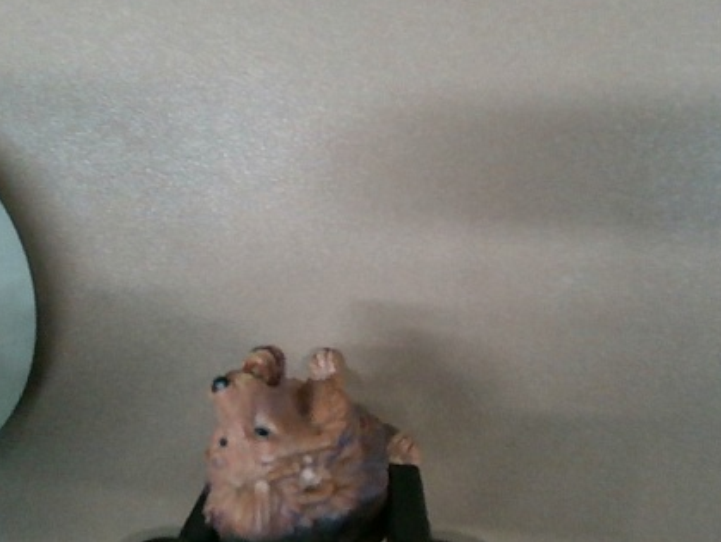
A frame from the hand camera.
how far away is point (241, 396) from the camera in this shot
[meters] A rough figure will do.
0.12 meters
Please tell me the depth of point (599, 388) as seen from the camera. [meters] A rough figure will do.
0.18 meters
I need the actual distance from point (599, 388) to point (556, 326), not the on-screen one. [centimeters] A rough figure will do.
2 centimeters
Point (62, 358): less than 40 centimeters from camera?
yes
